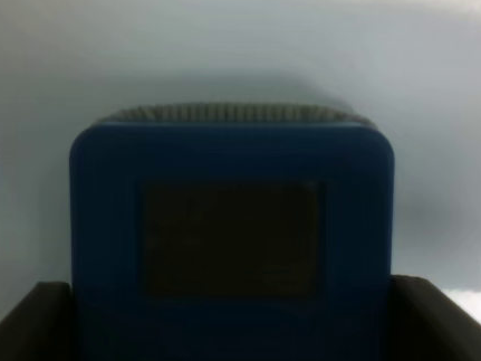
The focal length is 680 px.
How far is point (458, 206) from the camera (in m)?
0.139
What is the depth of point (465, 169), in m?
0.138
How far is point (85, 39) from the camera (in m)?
0.136
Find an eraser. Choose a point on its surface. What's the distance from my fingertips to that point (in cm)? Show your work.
Where the fingertips would meet: pixel (225, 345), depth ≈ 12.0 cm
Eraser: pixel (231, 243), depth ≈ 11.6 cm
Forward = object depth − fingertip depth = 11.6 − 12.0 = -0.4 cm
Right of the fingertips ≈ 0.1 cm
Down from the fingertips ≈ -1.8 cm
Straight-line distance = √(forward² + right² + down²) = √((-0.4)² + 0.1² + (-1.8)²) = 1.8 cm
